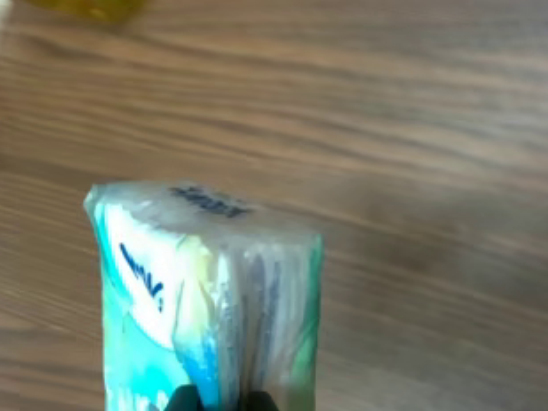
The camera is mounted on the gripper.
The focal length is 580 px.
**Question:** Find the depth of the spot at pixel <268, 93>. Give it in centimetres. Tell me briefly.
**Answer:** Estimated at 25.5 cm.

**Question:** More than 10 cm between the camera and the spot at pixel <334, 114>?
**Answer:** Yes

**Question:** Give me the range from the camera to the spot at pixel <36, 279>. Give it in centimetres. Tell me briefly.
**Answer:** Roughly 31.0 cm.

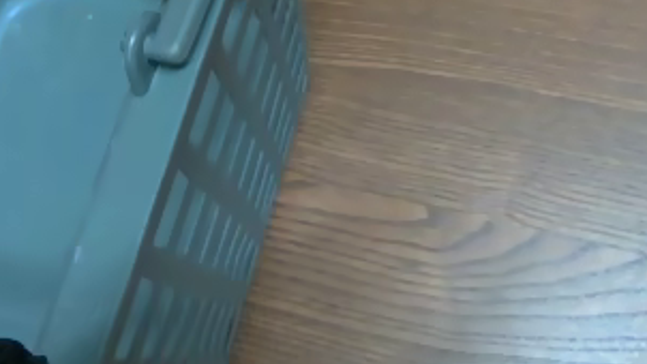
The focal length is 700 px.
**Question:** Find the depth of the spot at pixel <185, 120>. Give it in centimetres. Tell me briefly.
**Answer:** Estimated at 17.6 cm.

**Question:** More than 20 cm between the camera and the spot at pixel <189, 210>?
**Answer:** Yes

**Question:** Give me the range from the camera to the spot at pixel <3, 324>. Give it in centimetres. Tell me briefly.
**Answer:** Roughly 43.6 cm.

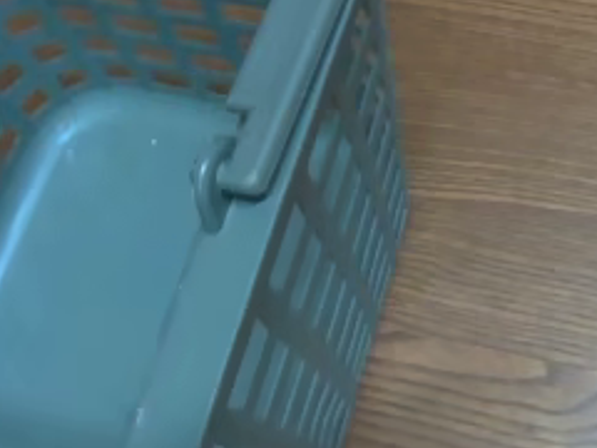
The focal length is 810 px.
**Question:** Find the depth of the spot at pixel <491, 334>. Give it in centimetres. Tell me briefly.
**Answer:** Estimated at 43.0 cm.

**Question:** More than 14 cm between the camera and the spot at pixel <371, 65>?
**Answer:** Yes

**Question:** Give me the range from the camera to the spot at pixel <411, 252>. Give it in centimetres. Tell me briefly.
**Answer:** Roughly 46.1 cm.

